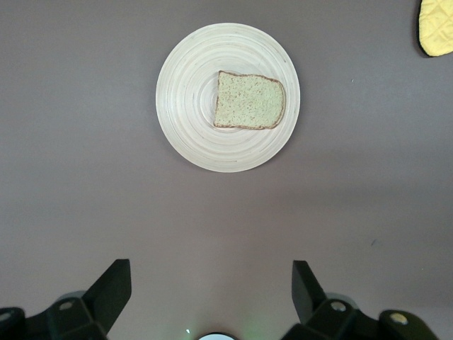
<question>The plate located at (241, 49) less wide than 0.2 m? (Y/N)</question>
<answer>N</answer>
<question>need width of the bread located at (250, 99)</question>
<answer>Looks like 14.0 cm.</answer>
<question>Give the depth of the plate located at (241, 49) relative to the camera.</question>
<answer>It's 56.3 cm away.</answer>
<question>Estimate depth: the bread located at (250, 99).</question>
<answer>I'd estimate 57.1 cm.</answer>
